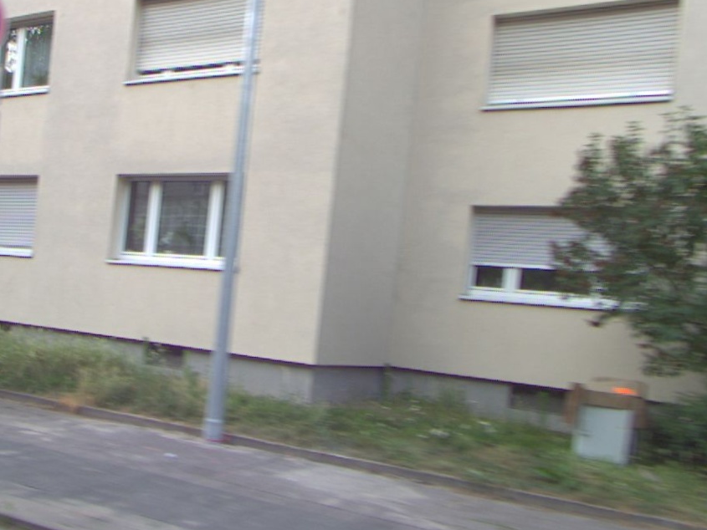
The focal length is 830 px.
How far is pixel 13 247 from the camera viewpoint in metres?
14.2

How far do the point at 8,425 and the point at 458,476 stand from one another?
4.61 metres

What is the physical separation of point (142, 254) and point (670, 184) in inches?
296

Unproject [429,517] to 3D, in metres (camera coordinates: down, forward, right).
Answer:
(1.92, 6.63, 0.59)

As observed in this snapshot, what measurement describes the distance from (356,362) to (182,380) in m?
2.93

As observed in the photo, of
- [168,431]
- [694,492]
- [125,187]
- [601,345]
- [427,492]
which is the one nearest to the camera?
[427,492]

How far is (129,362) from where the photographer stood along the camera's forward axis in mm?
11355

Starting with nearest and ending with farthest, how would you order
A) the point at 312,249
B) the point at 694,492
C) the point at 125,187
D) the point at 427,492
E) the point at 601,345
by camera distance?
the point at 427,492
the point at 694,492
the point at 312,249
the point at 601,345
the point at 125,187

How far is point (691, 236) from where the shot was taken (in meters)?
9.82

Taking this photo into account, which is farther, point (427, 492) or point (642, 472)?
point (642, 472)

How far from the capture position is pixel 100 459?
6983 mm

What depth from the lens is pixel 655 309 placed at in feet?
31.8

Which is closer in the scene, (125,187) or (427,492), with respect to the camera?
(427,492)

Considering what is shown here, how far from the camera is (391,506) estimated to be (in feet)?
22.5

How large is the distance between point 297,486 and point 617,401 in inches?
155

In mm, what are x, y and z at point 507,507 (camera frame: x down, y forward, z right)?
(2039, 7428, 1307)

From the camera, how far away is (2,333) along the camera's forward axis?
11.8 m

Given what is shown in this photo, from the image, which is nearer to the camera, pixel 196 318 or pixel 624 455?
pixel 624 455

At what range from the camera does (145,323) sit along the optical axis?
41.0 feet

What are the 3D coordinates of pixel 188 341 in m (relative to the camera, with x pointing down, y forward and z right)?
(1.09, 12.11, -2.45)

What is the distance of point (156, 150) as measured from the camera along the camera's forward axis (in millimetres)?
12697

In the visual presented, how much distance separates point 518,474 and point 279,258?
4.67 meters

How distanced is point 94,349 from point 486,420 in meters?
5.22
